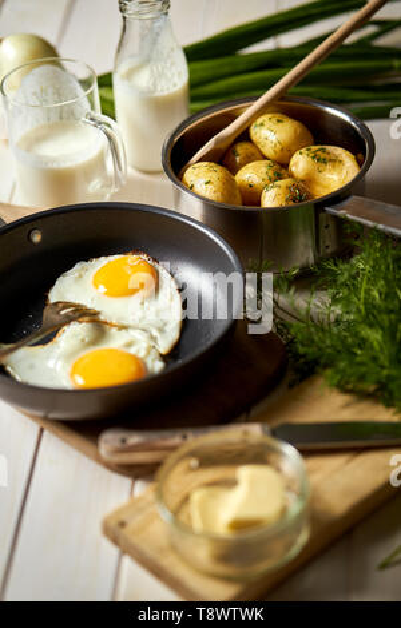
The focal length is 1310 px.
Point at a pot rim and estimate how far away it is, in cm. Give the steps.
Position in the image: (285, 99)
Edge pixels: (162, 150), (373, 150)
Apparent span = 373 − 162 = 211 px
Real span ≈ 17.3 cm
Depth = focal length × real span ÷ apparent span = 1310 × 17.3 ÷ 211 = 107.4 cm
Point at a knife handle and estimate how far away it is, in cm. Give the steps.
Position in the image: (157, 441)
Edge pixels: (99, 450), (263, 425)
Apparent span = √((263 − 99)² + (450 − 425)²) = 166 px
Real span ≈ 10.8 cm
Depth = focal length × real span ÷ apparent span = 1310 × 10.8 ÷ 166 = 85.2 cm
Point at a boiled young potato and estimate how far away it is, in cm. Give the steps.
Position in the image: (324, 169)
Edge pixels: (289, 167), (358, 169)
Apparent span = √((358 − 289)² + (169 − 167)²) = 69 px
Real span ≈ 5.6 cm
Depth = focal length × real span ÷ apparent span = 1310 × 5.6 ÷ 69 = 106.3 cm
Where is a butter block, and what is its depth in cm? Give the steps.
Position in the image: (239, 501)
Edge pixels: (191, 519), (284, 485)
Apparent span = √((284 − 191)² + (519 − 485)²) = 99 px
Real span ≈ 5.9 cm
Depth = focal length × real span ÷ apparent span = 1310 × 5.9 ÷ 99 = 78.1 cm
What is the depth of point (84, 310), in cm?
98.2
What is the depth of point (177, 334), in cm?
96.2
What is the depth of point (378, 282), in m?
0.935
